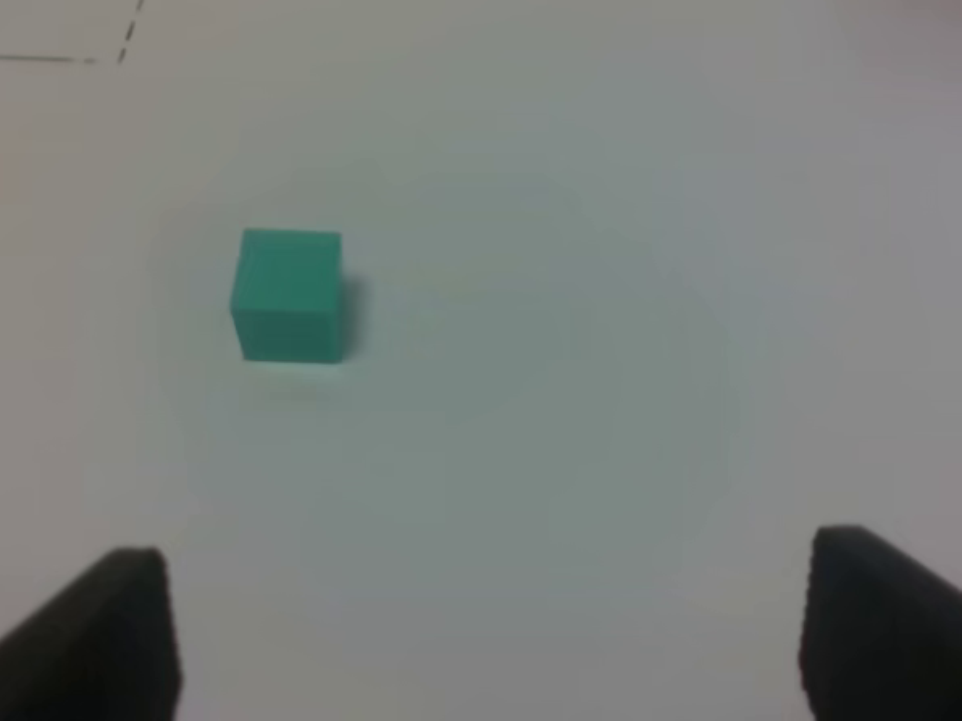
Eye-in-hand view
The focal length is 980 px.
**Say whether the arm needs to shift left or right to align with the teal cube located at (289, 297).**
left

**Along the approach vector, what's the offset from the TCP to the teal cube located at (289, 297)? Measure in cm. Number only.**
25.5

